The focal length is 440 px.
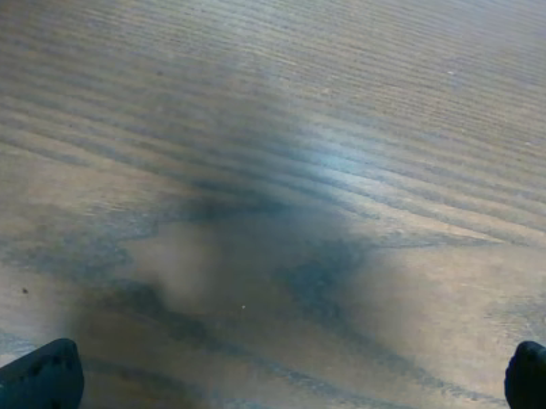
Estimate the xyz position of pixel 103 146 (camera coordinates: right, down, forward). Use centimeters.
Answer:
(-7.2, -2.5, 19.1)

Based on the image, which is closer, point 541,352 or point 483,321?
point 541,352

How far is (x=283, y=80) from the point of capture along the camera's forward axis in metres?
0.220

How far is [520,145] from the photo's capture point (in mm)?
237

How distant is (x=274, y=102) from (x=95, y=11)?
0.095 metres

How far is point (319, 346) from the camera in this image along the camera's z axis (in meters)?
0.181

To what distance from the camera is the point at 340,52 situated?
0.233 m

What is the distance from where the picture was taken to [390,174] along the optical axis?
215 millimetres

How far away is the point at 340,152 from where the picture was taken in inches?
8.39

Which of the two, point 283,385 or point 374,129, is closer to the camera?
point 283,385

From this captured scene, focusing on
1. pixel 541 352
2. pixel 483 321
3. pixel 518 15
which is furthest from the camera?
pixel 518 15

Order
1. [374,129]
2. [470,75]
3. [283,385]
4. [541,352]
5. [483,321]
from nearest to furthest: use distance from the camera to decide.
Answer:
[541,352]
[283,385]
[483,321]
[374,129]
[470,75]

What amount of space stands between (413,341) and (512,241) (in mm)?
77

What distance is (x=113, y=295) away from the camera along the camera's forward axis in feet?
0.565

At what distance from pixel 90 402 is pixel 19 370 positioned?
0.094 metres

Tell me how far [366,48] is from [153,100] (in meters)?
0.117

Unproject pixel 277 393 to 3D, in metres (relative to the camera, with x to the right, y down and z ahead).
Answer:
(0.002, 0.074, 0.172)

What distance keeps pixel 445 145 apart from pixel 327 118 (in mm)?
65

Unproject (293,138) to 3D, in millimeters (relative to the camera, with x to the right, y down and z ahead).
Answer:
(10, -31, 210)

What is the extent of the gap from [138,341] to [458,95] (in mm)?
204

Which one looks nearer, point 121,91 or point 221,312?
point 221,312

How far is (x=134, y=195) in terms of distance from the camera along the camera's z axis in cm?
18.7

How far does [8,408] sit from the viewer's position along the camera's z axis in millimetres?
74
